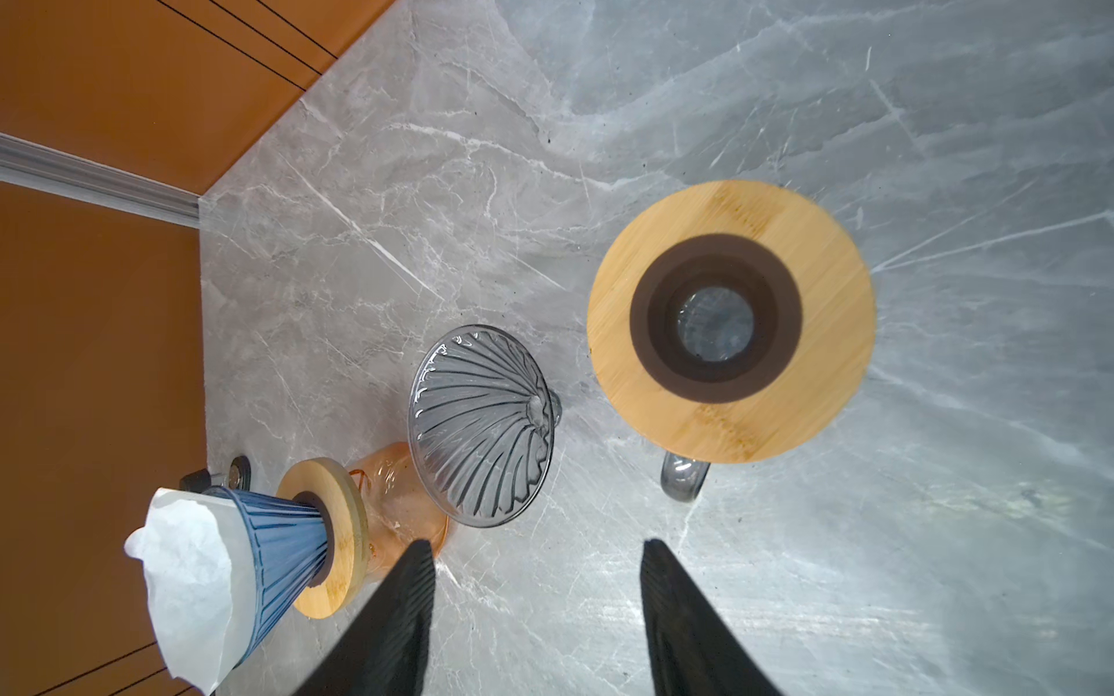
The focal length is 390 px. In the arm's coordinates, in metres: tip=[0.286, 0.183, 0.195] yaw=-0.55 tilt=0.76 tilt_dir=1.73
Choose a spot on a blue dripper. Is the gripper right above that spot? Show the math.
Blue dripper: at (284, 542)
Going straight down, the gripper lands at: (688, 443)
Offset right in the picture ≈ -0.205 m
Offset up in the picture ≈ -0.052 m
Picture right, in the arm's axes = (cos(yaw), sin(yaw)) = (cos(-0.55), sin(-0.55)) = (0.853, -0.523)
Picture up, in the arm's axes = (-sin(yaw), cos(yaw)) = (0.523, 0.853)
Move = offset right * picture right + offset up * picture up = -0.205 * (0.853, -0.523) + (-0.052) * (0.523, 0.853) = (-0.202, 0.063) m
Goal = tip + move = (0.286, 0.183) + (-0.202, 0.063) = (0.084, 0.246) m
Distance to move = sqrt((-0.202)^2 + 0.063^2) = 0.212 m
Lined up (within 0.02 m)? 0.212 >= 0.02, so no
